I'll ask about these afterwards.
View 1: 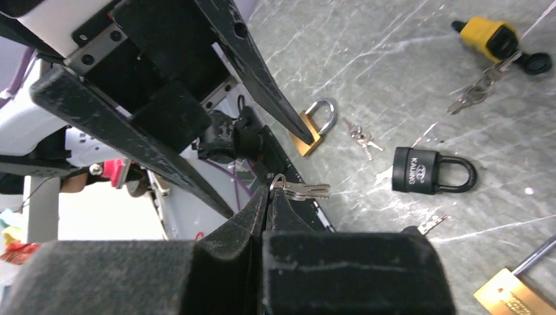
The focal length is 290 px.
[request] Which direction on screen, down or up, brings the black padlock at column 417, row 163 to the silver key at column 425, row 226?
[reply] Down.
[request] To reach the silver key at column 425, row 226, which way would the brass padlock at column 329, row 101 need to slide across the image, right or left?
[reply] Right.
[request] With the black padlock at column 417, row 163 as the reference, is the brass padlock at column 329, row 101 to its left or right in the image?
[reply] Left.
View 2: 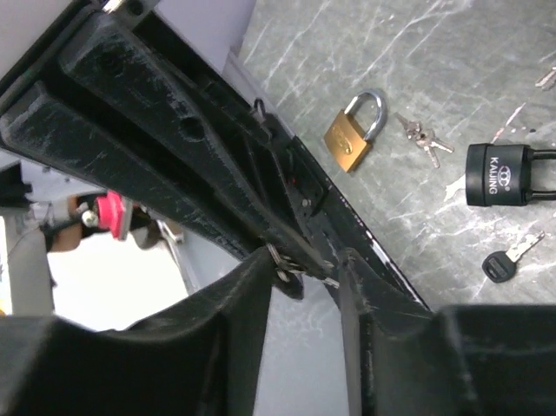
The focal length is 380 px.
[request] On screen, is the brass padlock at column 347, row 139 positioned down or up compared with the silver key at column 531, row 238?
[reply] Up.
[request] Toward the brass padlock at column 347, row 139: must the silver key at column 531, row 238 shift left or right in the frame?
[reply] Left.
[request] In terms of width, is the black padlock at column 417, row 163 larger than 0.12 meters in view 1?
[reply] No.
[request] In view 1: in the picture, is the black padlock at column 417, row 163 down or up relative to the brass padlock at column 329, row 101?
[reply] Down.
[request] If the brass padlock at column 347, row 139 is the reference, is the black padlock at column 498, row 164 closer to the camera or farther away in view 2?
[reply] Closer.
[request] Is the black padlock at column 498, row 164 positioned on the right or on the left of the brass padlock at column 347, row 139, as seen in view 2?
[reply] Right.
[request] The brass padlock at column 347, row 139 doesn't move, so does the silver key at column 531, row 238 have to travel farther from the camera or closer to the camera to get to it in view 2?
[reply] Farther.
